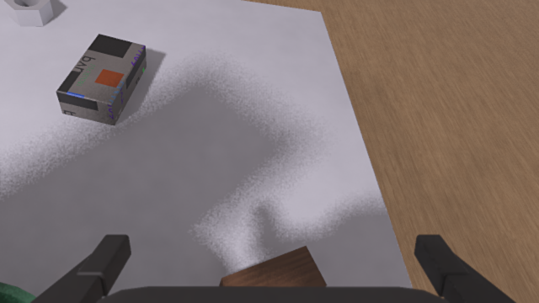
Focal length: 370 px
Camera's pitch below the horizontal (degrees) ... 50
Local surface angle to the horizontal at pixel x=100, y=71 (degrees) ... 0
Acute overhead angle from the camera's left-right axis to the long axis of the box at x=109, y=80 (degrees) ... 83
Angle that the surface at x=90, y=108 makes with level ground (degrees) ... 90
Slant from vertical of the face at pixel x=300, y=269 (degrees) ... 90
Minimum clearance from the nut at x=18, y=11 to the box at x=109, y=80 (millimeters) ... 66
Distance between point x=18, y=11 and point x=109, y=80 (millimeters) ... 126
